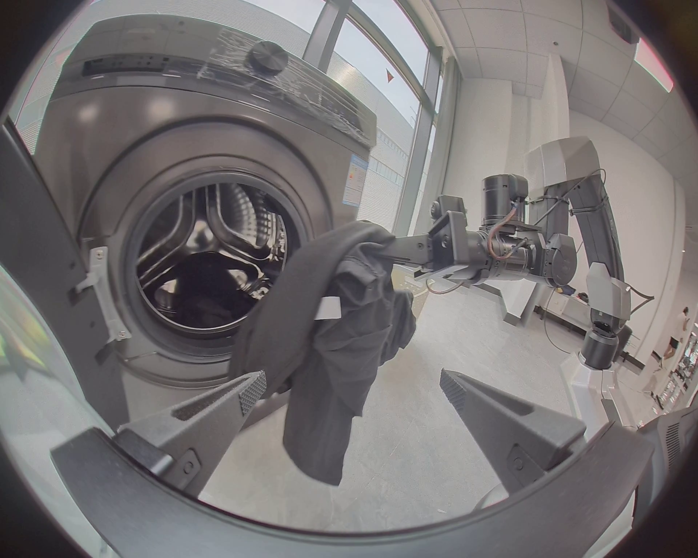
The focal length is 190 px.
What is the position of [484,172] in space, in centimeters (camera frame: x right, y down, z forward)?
(155.5, -121.7, 168.7)

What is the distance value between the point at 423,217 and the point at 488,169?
0.966 metres

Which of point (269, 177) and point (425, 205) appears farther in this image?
point (425, 205)

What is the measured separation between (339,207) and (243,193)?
1.056ft

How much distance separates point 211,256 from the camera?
1.532 ft

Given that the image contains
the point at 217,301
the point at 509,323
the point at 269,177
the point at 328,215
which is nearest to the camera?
the point at 269,177

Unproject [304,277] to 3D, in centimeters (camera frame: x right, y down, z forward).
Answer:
(-4.0, -0.2, 17.1)

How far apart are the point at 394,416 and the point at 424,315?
85.9 cm

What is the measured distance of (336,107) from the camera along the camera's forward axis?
0.270 m

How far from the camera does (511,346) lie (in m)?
1.039

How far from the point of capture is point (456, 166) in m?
1.881

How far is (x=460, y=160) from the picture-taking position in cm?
182.7

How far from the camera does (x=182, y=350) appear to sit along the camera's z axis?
233 mm

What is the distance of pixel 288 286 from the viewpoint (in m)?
0.177

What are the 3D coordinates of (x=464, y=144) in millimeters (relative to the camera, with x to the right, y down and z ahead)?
(1388, -1615, 1740)

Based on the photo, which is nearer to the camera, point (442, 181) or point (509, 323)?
point (509, 323)

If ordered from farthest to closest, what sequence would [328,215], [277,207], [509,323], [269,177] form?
1. [509,323]
2. [328,215]
3. [277,207]
4. [269,177]

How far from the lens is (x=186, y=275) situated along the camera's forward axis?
42.6cm

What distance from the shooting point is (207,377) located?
278 mm

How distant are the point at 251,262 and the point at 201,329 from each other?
1.034 feet

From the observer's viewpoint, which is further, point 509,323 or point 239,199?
point 509,323

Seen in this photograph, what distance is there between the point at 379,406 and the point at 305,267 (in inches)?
24.58

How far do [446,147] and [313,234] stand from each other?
232.8 centimetres
